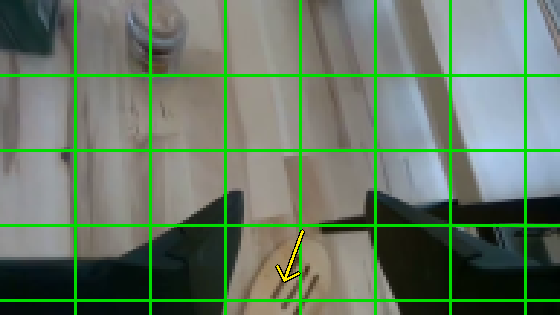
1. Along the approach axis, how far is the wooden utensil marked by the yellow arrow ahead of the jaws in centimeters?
8.7cm.
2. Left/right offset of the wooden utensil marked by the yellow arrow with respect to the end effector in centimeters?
Looks like 0.6cm left.
